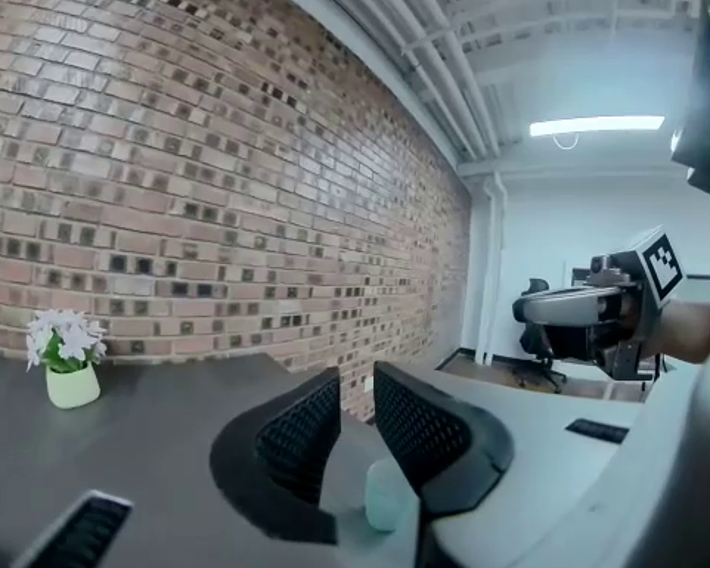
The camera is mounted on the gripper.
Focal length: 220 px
Roughly how much farther back than the surface at (415, 198) is the surface at (447, 202), in meters? Tell me briefly. Answer: Estimated 0.55 metres.
depth check: the surface at (185, 171) beyond the surface at (529, 170)? Answer: no
Assess if the surface at (459, 294) is at a larger distance from the camera than the surface at (233, 205). Answer: yes
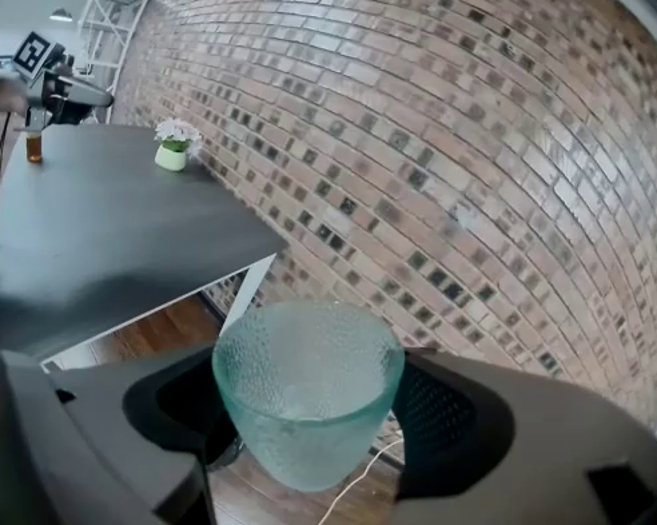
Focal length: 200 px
depth check: the surface at (431, 83) beyond the surface at (279, 283)? Answer: no
